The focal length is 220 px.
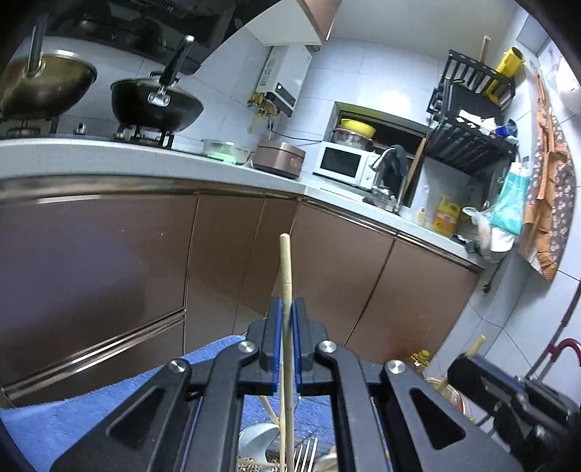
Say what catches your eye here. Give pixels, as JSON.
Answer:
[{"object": "pale wooden chopstick", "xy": [286, 269]}, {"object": "white spoon", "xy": [254, 436]}, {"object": "blue cloth", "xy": [90, 407]}]

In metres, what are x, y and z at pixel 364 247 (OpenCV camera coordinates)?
(0.326, 0.012, 0.912)

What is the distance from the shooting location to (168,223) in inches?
15.88

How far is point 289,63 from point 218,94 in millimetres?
549

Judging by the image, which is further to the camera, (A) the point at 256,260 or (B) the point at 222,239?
(A) the point at 256,260

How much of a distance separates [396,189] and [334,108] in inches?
29.76

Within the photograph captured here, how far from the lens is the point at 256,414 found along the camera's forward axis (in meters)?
0.28

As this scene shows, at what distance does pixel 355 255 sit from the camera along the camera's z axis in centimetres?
93.5

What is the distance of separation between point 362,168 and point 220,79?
3.334 feet

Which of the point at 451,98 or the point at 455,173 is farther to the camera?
the point at 455,173

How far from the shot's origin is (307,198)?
3.242 ft

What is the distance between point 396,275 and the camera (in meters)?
0.87

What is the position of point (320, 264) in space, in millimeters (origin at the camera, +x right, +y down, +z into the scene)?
(150, 92, 1006)

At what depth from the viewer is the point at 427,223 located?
123.0 cm

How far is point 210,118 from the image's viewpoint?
1.00 meters

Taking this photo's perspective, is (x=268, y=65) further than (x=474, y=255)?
Yes

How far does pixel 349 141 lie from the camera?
1405mm

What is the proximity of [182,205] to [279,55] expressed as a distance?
4.236ft
